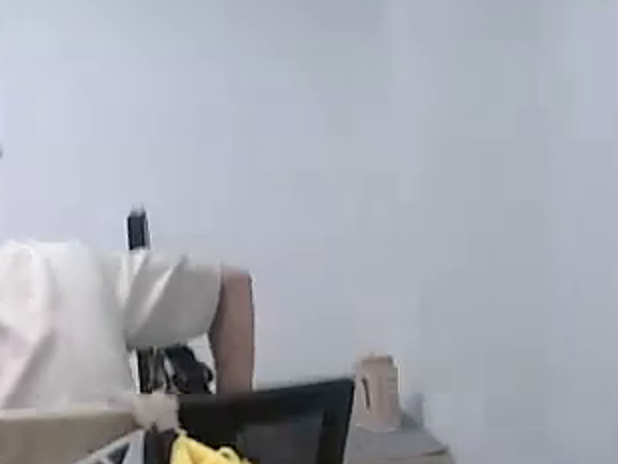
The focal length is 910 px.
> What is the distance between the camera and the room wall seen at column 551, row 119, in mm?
1792
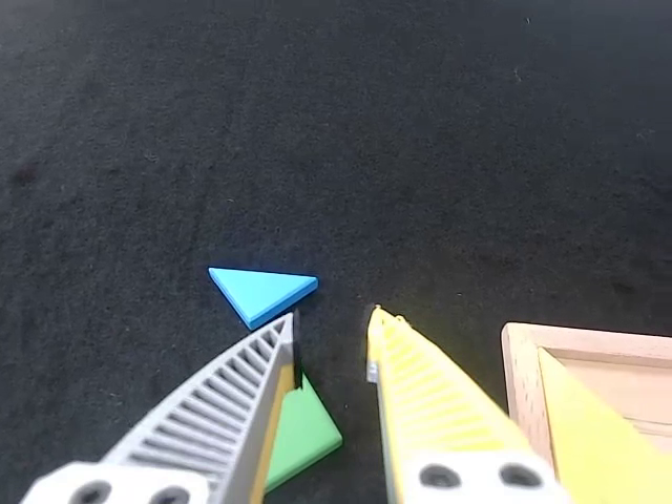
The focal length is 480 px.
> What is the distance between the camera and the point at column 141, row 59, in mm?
278
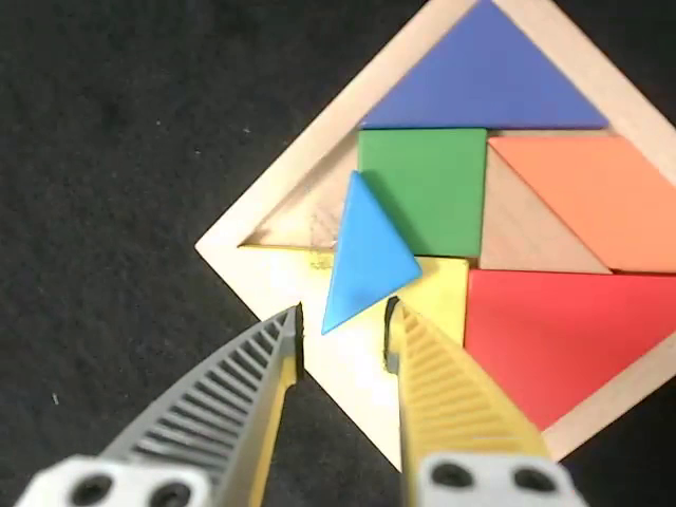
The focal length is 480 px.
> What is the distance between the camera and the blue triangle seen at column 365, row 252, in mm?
135
